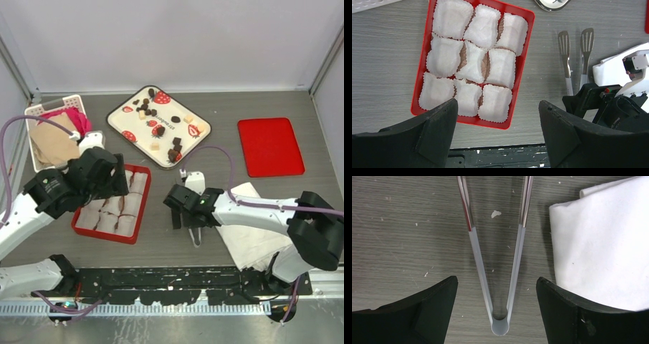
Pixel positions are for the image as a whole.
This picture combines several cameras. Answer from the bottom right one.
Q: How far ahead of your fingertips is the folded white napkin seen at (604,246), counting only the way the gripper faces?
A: about 2 cm
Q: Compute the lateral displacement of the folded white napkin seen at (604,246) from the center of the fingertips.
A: 10 cm to the right
